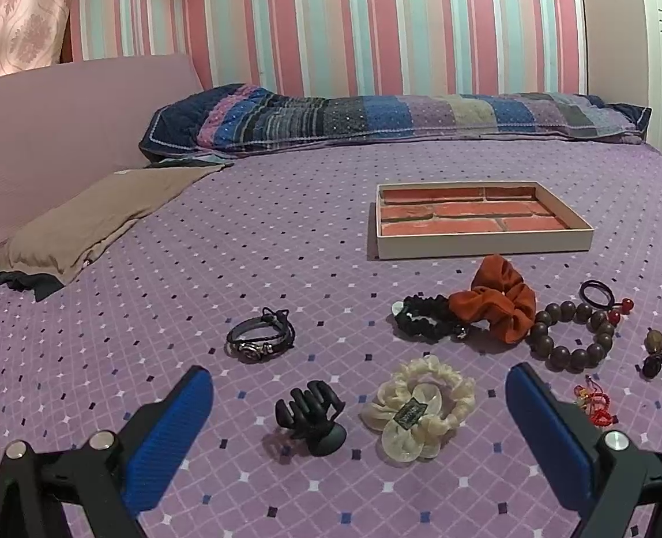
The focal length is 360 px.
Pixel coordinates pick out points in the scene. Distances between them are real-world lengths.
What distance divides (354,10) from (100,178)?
148.6cm

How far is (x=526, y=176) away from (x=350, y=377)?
71.5 centimetres

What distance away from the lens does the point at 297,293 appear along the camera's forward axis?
0.432 metres

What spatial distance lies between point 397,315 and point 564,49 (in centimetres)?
208.5

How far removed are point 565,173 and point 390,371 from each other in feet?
2.602

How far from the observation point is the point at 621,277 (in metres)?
0.361

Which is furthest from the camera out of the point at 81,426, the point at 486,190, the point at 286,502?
the point at 486,190

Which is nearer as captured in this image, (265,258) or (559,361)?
(559,361)

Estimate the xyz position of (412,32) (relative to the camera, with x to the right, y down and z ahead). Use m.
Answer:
(0.408, -1.253, 1.545)

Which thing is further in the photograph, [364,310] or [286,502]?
[364,310]

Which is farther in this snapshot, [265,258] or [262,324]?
[265,258]

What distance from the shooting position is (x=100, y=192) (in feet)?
2.905

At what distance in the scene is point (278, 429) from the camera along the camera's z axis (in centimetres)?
26.4

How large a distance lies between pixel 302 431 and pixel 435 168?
2.568ft

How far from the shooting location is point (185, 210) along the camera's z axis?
80.3cm

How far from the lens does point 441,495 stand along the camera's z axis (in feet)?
0.658

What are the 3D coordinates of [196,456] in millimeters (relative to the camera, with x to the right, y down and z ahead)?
(-112, 152, 247)

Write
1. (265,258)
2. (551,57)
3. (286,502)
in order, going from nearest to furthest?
1. (286,502)
2. (265,258)
3. (551,57)

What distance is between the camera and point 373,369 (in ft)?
1.013

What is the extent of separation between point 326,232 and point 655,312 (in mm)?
510

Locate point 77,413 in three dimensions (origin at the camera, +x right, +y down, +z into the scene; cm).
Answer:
(-26.3, 14.8, 27.4)

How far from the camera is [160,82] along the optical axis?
142.9 centimetres

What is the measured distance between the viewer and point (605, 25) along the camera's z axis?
1095 mm
